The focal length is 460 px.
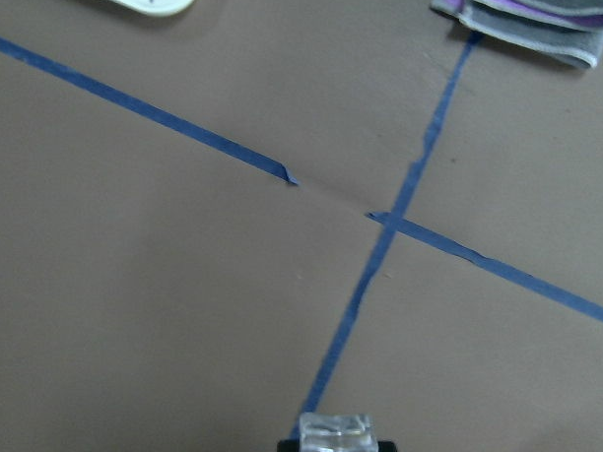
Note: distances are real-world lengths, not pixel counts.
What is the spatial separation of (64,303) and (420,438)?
27.6cm

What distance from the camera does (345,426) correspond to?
0.502ft

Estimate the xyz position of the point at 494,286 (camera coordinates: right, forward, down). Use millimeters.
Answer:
(137, 326, 43)

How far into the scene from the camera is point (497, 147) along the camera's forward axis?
32.5 centimetres

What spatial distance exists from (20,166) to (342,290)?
10.01 inches

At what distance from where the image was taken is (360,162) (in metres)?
0.328

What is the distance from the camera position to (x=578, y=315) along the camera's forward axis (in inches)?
12.78

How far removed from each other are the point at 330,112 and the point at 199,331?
0.185 meters

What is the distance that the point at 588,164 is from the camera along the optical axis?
323 millimetres

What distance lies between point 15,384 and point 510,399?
1.185 feet

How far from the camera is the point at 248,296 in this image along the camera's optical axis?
13.01 inches

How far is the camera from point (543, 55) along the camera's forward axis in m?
0.324

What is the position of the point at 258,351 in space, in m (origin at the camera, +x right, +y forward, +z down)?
(-0.031, 0.330, 0.091)

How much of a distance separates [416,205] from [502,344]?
11.6cm

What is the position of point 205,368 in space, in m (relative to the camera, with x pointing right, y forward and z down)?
(-0.070, 0.331, 0.104)

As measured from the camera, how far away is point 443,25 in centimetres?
32.6

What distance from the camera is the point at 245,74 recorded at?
33.0 cm

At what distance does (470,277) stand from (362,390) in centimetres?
11.2
